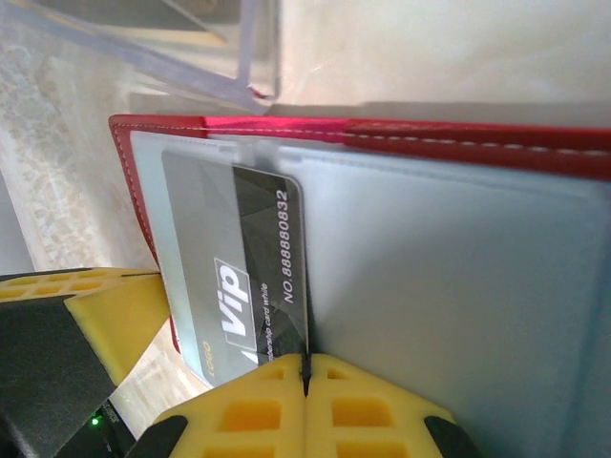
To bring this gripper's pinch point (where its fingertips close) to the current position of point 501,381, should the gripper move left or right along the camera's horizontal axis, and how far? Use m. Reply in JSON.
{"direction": "right", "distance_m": 0.031}

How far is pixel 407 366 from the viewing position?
0.07 metres

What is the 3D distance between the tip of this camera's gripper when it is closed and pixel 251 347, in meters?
0.02

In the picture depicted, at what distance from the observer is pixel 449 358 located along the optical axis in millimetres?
65

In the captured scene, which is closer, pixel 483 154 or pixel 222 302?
pixel 483 154

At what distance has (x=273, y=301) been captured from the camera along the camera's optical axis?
92mm

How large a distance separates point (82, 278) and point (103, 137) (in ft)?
0.21

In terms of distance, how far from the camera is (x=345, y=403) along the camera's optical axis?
0.07 meters

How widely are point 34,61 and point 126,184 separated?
110 millimetres

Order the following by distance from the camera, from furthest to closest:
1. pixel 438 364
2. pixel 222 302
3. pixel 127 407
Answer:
pixel 127 407 → pixel 222 302 → pixel 438 364

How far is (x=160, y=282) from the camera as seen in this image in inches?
5.92

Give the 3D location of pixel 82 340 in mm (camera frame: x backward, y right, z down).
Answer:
(-122, -73, 35)

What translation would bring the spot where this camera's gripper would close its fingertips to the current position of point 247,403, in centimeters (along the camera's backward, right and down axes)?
(2.3, -1.2, -0.3)

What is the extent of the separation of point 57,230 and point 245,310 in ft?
0.91

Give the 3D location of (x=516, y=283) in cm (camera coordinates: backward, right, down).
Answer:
(-5.3, 3.0, 0.7)

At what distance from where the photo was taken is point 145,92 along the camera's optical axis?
0.409ft

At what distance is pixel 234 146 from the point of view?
0.09 meters

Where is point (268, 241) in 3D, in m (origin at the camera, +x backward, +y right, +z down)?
(-0.086, -0.008, 0.002)

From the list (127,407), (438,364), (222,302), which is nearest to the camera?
(438,364)

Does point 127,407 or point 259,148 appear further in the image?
point 127,407

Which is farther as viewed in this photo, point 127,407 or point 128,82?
point 127,407

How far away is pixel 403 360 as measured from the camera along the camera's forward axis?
7.2 centimetres

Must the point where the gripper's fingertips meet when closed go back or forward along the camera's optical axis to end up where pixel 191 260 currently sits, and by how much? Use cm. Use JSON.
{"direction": "forward", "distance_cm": 2.1}

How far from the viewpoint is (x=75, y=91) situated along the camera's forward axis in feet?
0.56

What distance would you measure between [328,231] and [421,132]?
0.085 ft

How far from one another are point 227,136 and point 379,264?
0.05 m

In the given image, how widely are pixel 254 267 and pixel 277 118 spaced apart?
0.04m
